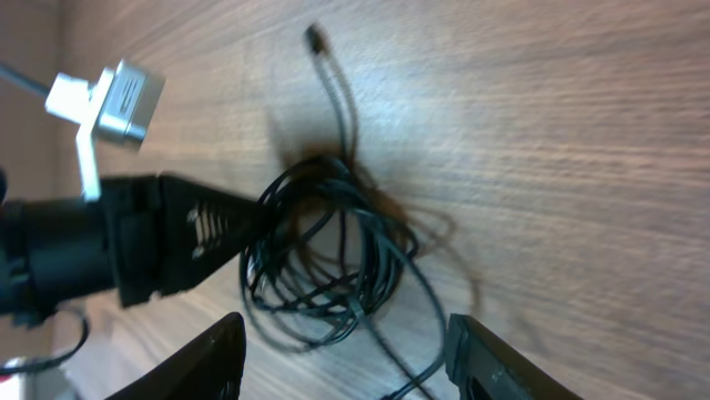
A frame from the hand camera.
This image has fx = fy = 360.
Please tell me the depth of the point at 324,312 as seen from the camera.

About 238 millimeters

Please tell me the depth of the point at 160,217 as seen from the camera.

About 190 millimeters

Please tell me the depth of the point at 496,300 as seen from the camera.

About 174 millimeters

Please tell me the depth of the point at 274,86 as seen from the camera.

About 278 millimeters

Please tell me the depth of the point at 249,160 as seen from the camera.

About 299 millimeters

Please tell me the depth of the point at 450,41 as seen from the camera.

About 188 millimeters

